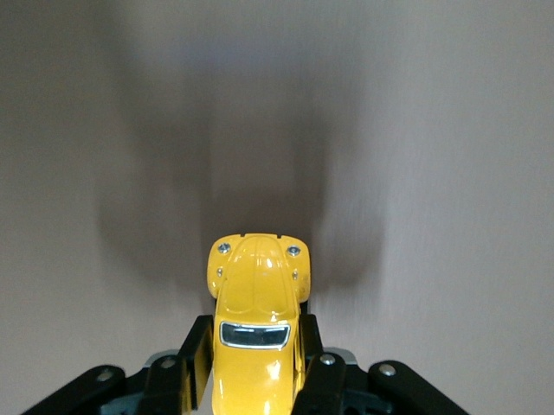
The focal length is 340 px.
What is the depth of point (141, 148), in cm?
16.0
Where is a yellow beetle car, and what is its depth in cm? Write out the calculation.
Location: (258, 271)
Endpoints: (215, 324), (298, 324)
Size in pixels = 298 − 215 = 83 px
Real size ≈ 3.3 cm
Distance = focal length × real size / size in pixels = 340 × 3.3 / 83 = 13.5 cm
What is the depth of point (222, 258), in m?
0.145
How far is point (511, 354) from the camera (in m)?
0.165
